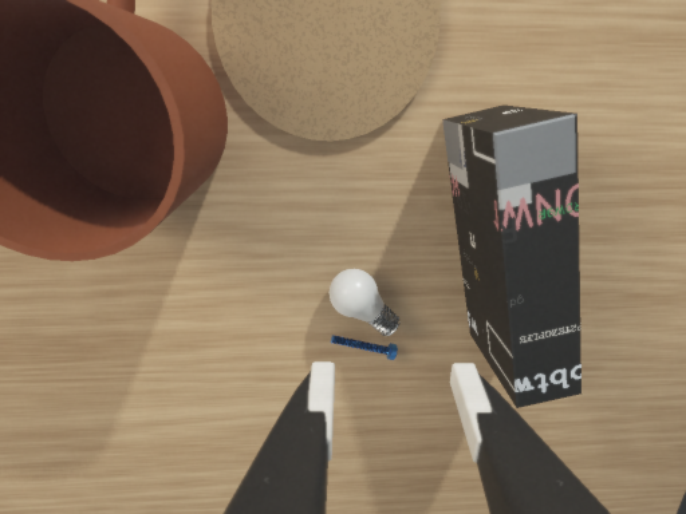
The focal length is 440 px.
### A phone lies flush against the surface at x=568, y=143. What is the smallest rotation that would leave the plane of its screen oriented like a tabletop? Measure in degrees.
About 0°

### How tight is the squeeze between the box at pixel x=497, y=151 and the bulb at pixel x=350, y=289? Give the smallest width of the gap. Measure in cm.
About 3.9 cm

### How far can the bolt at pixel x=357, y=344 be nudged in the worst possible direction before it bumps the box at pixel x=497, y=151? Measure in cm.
About 4.3 cm

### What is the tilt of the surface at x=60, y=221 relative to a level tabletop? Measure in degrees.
About 90°

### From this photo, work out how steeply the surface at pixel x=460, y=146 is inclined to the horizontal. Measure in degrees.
About 90°

